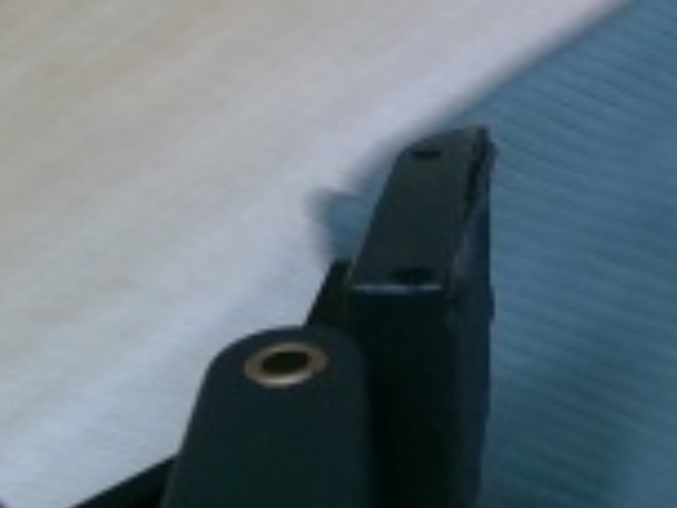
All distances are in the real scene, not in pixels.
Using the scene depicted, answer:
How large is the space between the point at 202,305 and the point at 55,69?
0.05m

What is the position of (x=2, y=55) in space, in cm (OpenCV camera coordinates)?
(-5.3, -3.2, 16.6)

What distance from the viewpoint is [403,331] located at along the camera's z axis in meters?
0.07

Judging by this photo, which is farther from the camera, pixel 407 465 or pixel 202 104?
pixel 202 104

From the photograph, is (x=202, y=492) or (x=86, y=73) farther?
(x=86, y=73)

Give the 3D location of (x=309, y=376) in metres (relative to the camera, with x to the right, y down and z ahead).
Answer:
(-0.002, 0.009, 0.072)

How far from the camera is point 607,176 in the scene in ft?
0.46

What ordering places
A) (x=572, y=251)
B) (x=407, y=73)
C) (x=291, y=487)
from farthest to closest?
1. (x=407, y=73)
2. (x=572, y=251)
3. (x=291, y=487)

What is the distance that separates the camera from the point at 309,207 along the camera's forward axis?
150 mm

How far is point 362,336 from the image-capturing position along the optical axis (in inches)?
2.98

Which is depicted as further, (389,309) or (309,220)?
(309,220)

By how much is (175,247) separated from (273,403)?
0.08 m

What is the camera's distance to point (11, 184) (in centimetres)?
15.6

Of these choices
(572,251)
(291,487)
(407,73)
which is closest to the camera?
(291,487)

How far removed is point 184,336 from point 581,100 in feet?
0.23

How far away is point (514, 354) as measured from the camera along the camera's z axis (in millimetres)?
130

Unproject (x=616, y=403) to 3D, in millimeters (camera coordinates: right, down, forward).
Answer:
(38, 21, 131)

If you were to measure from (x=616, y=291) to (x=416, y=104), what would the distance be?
45 mm

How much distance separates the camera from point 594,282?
0.14m

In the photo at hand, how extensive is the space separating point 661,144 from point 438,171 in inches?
2.59

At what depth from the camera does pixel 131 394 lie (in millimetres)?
141

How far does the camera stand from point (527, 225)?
13.8cm

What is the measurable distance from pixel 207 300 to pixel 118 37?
0.05 metres
